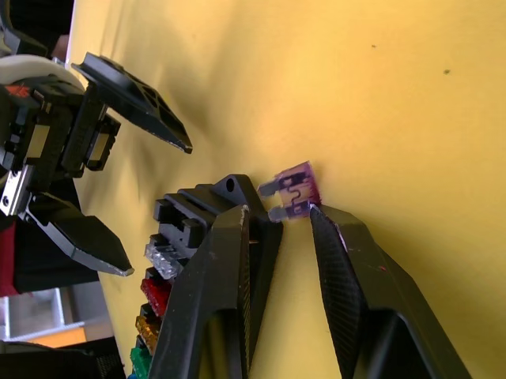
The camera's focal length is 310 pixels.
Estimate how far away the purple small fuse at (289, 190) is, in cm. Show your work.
Physical size ~ 1.6 cm
Edge pixels: (282, 172), (300, 217)
Apparent size = sqrt((300 - 282)**2 + (217 - 172)**2) = 48 px
Distance = focal length * physical size / apparent size = 310 * 1.6 / 48 = 10.3 cm
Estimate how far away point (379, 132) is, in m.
0.088
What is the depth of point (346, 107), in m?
0.097
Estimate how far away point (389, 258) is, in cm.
6.8
